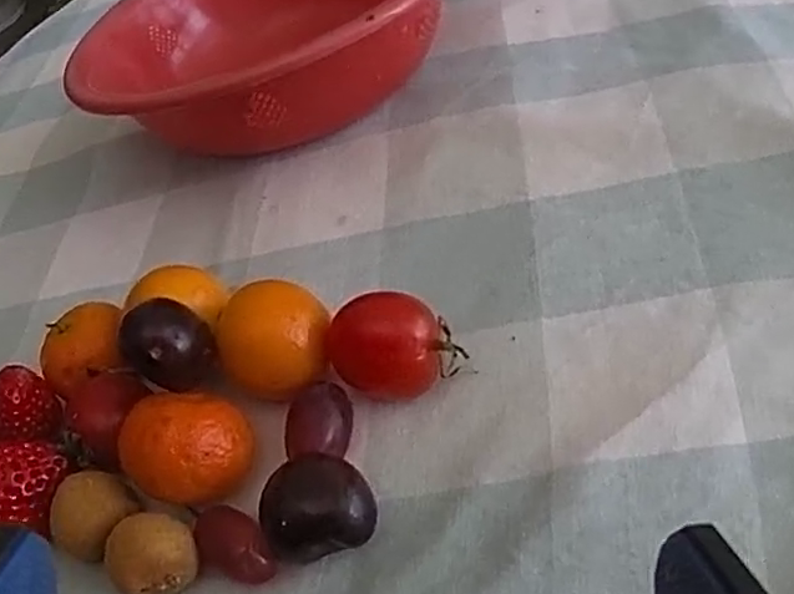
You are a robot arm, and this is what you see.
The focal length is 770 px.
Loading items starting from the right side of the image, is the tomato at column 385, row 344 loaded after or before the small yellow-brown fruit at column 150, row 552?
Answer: before
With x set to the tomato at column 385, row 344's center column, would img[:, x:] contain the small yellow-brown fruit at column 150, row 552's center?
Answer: no
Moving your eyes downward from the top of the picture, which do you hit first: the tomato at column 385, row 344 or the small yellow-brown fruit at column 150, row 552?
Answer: the tomato
